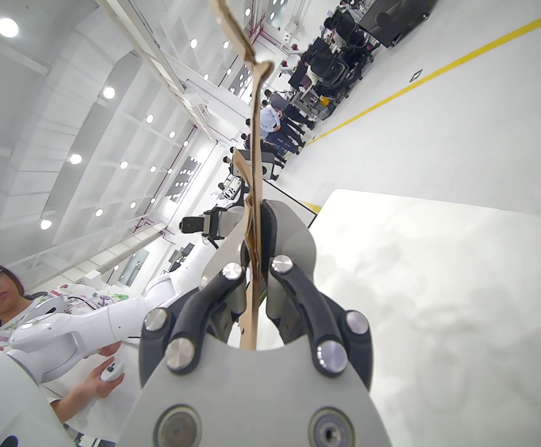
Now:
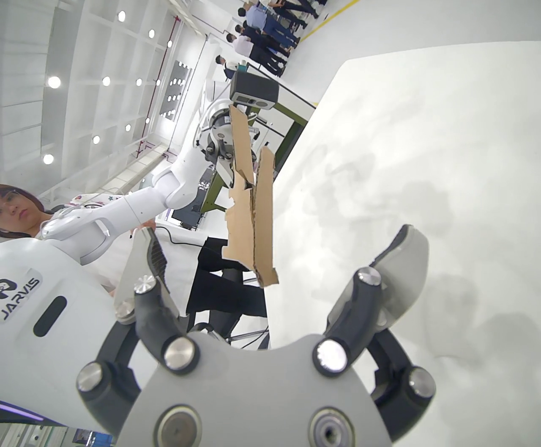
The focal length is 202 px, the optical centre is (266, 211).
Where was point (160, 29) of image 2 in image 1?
[180, 132]
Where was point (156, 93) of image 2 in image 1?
[166, 179]
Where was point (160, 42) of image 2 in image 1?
[178, 141]
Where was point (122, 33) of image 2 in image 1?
[147, 131]
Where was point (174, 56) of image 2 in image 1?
[187, 153]
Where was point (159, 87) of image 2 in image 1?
[170, 174]
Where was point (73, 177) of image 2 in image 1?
[63, 245]
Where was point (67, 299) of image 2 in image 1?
[19, 439]
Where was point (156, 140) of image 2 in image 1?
[156, 218]
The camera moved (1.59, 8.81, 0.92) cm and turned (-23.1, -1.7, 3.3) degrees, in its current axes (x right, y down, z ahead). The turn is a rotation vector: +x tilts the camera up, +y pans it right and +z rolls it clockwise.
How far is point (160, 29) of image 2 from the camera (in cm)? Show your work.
Match in image 1: (180, 132)
Lens distortion: too large to triangulate
Depth ≈ 499.5 cm
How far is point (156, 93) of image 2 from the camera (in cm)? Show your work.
Match in image 1: (166, 179)
Lens distortion: small
Corrected for the turn = (166, 179) rotated by (23.1, 1.7, -3.3) degrees = (154, 93)
Disparity in x = 154 - 156 = -2 px, too small to triangulate
Depth ≈ 584.5 cm
